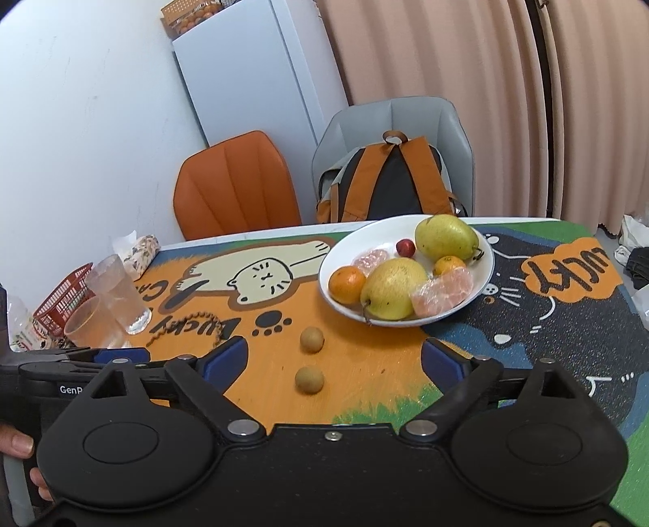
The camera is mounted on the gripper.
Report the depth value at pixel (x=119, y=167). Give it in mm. The depth is 788mm.
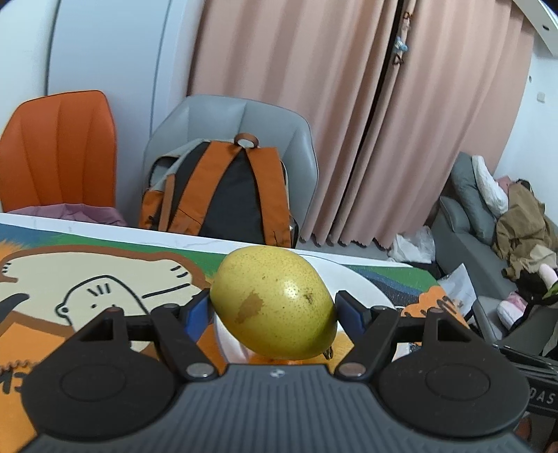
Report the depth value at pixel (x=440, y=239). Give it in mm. The depth is 1618mm.
